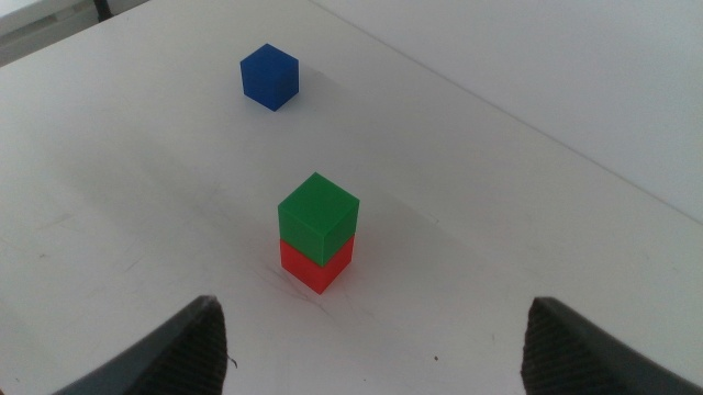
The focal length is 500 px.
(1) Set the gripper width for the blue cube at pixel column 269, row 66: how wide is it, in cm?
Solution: Approx. 7.9 cm
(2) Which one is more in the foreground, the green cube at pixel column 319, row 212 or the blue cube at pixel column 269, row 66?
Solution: The green cube
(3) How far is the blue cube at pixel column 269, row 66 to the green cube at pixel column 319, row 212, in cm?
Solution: Approx. 26.1 cm
